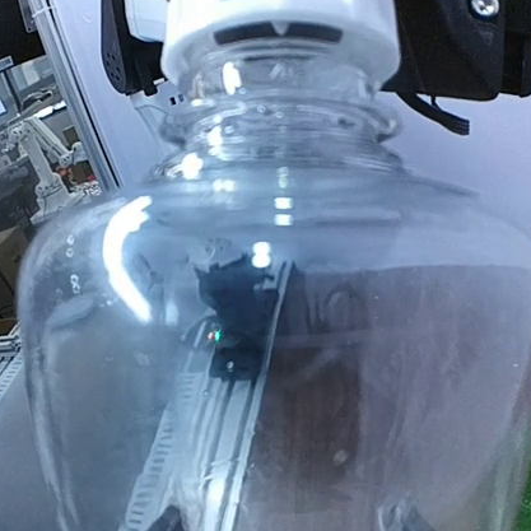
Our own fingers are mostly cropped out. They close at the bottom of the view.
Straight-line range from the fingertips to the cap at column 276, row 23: 0.099 meters.
